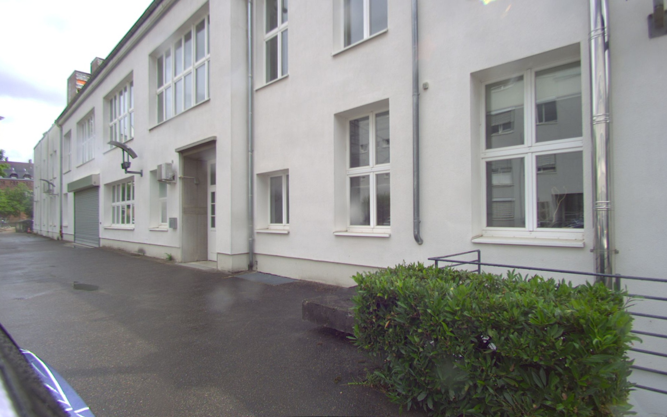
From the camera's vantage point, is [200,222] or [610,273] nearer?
[610,273]

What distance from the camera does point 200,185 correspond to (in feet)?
37.0

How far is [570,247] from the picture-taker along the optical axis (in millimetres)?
4190

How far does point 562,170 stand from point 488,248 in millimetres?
6078

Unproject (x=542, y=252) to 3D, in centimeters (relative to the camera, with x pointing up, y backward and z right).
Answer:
(-58, -454, 281)

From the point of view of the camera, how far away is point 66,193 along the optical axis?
79.7 feet

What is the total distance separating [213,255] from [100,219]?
1046cm

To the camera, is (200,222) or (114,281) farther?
(200,222)

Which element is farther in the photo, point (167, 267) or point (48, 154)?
point (48, 154)

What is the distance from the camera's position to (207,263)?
37.0 ft

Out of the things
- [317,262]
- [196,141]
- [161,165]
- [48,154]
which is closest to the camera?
[317,262]

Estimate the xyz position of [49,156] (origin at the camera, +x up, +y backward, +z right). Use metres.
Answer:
(4.18, -29.41, -23.62)

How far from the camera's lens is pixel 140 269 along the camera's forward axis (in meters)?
10.4

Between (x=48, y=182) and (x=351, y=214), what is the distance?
32840mm

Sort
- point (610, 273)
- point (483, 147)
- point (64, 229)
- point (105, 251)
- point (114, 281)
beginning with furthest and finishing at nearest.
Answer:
point (64, 229)
point (105, 251)
point (114, 281)
point (483, 147)
point (610, 273)

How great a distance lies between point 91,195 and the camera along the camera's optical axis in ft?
63.0

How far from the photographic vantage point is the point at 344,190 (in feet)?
23.6

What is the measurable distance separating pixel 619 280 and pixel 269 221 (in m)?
7.19

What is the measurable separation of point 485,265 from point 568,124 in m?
3.43

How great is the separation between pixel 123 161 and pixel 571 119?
16007mm

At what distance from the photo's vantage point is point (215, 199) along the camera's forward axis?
36.1 feet

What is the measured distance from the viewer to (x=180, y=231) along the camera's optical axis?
35.9 feet

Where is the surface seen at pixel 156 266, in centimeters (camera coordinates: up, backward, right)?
(-181, -1093, -543)
